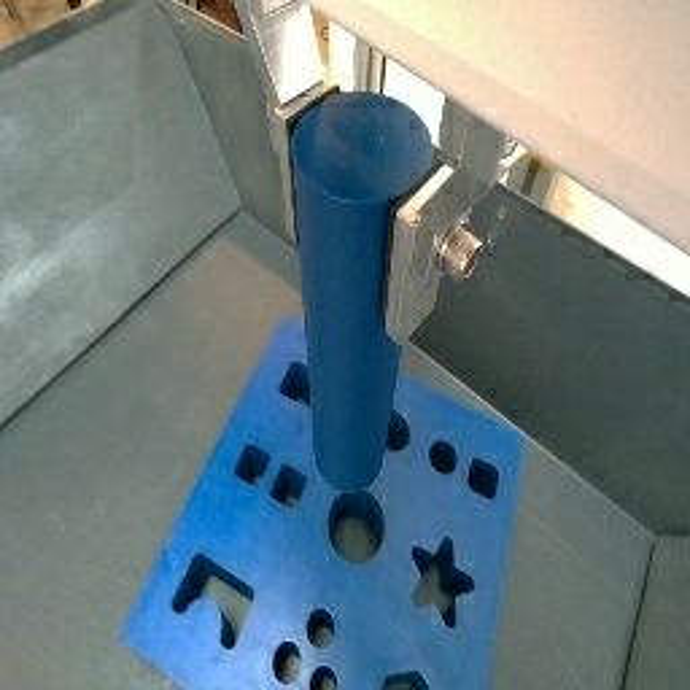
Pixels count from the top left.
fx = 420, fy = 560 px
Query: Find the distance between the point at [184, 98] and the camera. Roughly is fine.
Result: 50 centimeters
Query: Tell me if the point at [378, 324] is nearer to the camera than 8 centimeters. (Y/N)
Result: N
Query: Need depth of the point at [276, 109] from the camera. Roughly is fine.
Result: 13 centimeters
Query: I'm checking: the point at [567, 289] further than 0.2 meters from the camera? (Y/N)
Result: Y
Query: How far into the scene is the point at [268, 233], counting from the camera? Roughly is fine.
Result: 52 centimeters
